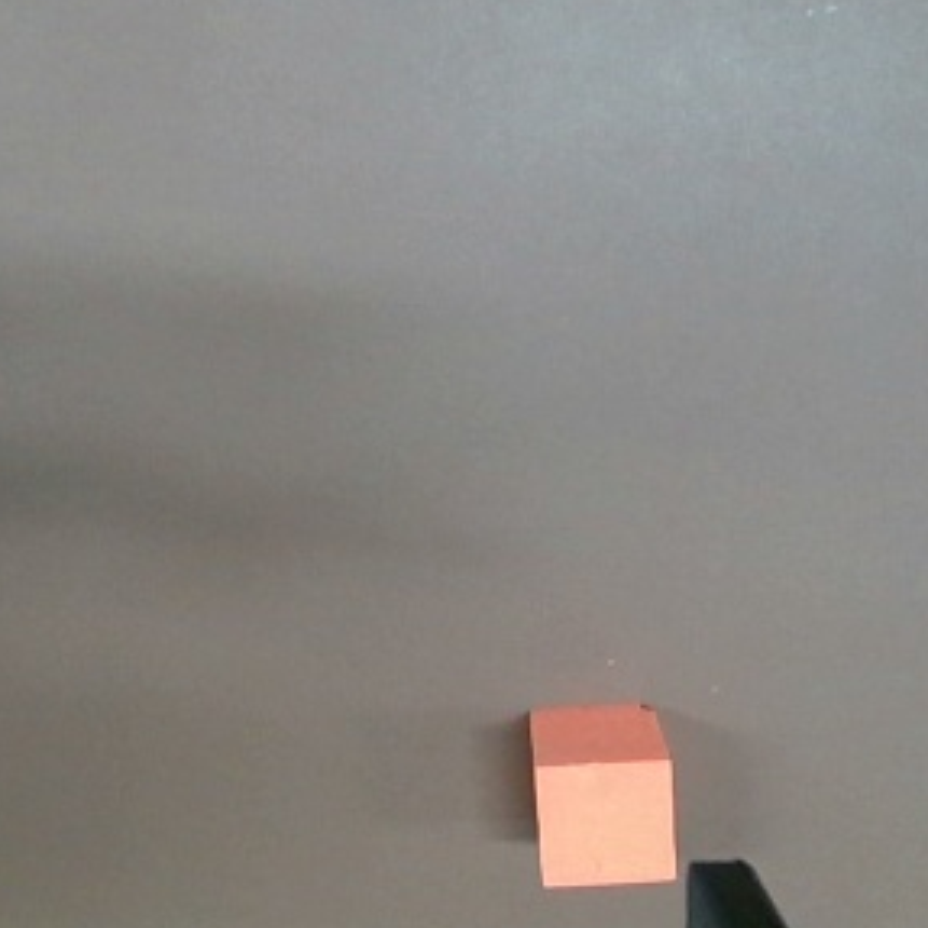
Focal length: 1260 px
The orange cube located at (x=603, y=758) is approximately 0.058 m in width.
